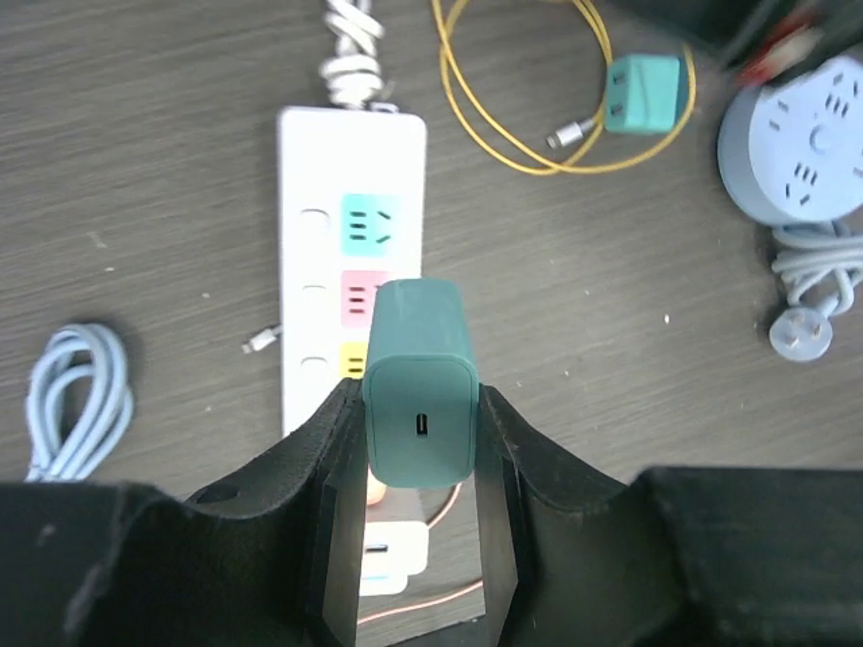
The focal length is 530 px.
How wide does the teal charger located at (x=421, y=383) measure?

Roughly 2.7 cm.

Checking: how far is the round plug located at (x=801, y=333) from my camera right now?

Roughly 36.0 cm.

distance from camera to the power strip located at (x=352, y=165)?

Roughly 28.6 cm.

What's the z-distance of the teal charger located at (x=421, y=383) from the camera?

Roughly 12.2 cm.

